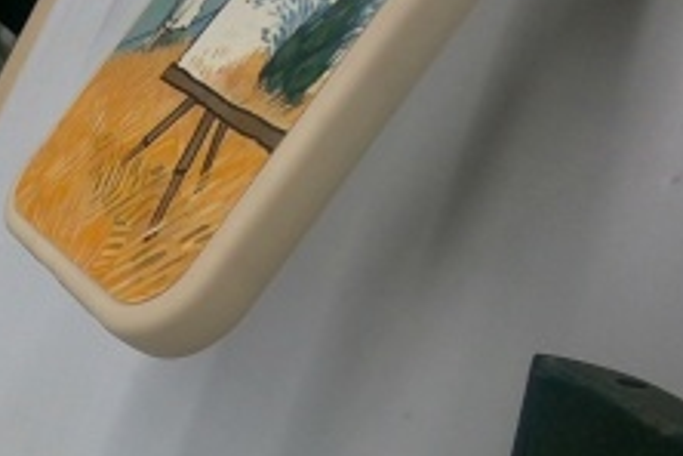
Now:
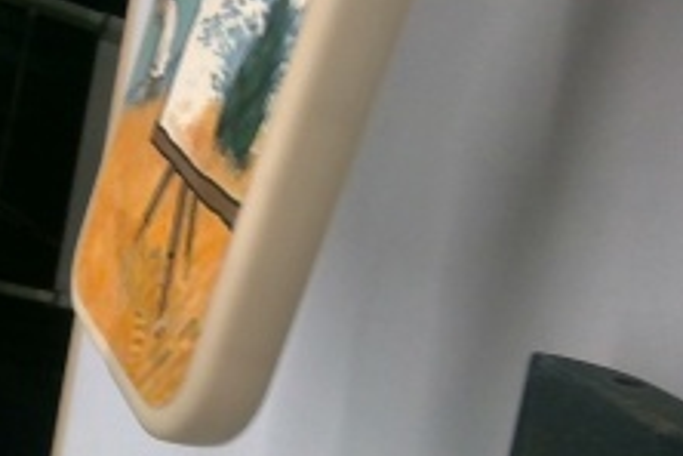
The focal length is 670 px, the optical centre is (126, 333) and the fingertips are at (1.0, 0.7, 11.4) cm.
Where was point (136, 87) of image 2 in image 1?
[141, 36]
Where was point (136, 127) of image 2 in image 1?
[138, 68]
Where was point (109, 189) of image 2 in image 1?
[84, 118]
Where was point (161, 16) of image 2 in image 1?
out of view
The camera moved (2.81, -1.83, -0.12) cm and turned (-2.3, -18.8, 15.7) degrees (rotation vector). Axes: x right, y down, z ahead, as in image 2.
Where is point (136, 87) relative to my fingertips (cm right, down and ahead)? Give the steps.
Same point in image 1: (141, 36)
Lens distortion: small
Without the rotation = (141, 36) rotated by (2.3, 18.8, -15.7) degrees = (277, -34)
Disparity in x = 277 - 136 = 141 px
Pixels from centre = 277 - 126 = 151 px
Depth = (focal length · move right - pixels from centre · move ahead) / disparity = (670 · 2.81 - 151 · (-0.12)) / 141 = (1882.7 - (-18.12)) / 141 = 1900.82 / 141 = 13.5 cm
Right of the camera = (x - centre x) · depth / focal length = (136 - 126) · 13.5 / 670 = 0.2 cm
Down from the camera = (y - centre y) · depth / focal length = (87 - 333) · 13.5 / 670 = -5.0 cm
Offset = (right, down, depth) - fingertips = (0.2, -5.0, 13.5) - (1.0, 0.7, 11.4) = (-0.8, -5.7, 2.1) cm
Between the fingers? no
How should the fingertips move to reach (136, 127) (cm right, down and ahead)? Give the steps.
Same point in image 1: (138, 68)
Lens distortion: small
Without the rotation = (138, 68) rotated by (2.3, 18.8, -15.7) degrees = (283, 0)
Disparity in x = 283 - 136 = 147 px
Pixels from centre = 283 - 126 = 157 px
Depth = (focal length · move right - pixels from centre · move ahead) / disparity = (670 · 2.81 - 157 · (-0.12)) / 147 = (1882.7 - (-18.84)) / 147 = 1901.54 / 147 = 12.9 cm
Right of the camera = (x - centre x) · depth / focal length = (136 - 126) · 12.9 / 670 = 0.2 cm
Down from the camera = (y - centre y) · depth / focal length = (127 - 333) · 12.9 / 670 = -4.0 cm
Offset = (right, down, depth) - fingertips = (0.2, -4.0, 12.9) - (1.0, 0.7, 11.4) = (-0.8, -4.7, 1.5) cm
Between the fingers? no
